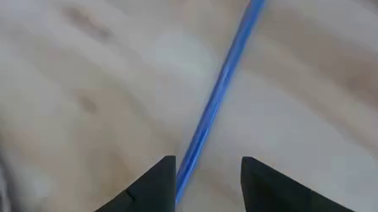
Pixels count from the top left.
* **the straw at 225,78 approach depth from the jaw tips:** 45mm
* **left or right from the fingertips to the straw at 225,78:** right
